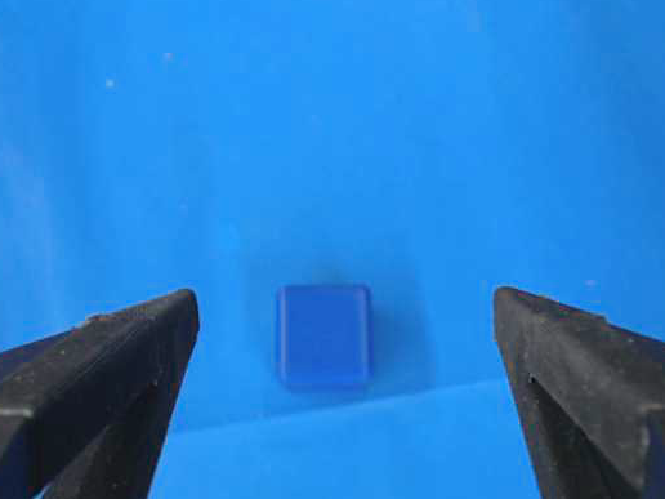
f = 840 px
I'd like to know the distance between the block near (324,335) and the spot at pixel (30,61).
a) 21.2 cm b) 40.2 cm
a
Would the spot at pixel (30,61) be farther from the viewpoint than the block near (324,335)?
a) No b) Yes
b
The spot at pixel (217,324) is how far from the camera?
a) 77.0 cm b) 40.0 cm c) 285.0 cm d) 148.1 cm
b
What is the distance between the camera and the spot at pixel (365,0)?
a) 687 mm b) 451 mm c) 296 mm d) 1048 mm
b
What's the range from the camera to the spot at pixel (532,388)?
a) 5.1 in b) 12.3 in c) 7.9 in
a
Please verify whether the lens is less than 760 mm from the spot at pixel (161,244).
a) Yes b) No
a
